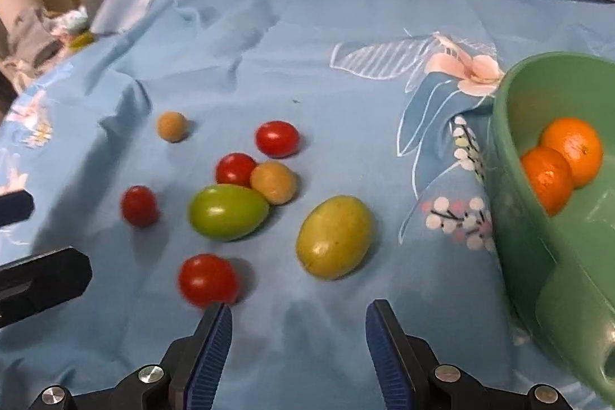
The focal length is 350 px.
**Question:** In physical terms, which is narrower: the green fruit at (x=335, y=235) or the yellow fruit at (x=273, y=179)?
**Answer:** The yellow fruit

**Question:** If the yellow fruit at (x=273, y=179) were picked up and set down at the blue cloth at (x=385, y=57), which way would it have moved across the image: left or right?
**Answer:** Right

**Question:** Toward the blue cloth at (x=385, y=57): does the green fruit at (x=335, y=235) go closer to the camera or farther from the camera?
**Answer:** Farther

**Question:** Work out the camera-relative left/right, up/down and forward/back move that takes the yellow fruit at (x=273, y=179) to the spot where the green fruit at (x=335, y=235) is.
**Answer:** Right 0.032 m, then down 0.030 m, then back 0.039 m

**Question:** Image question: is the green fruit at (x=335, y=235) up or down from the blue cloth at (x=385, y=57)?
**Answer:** Down

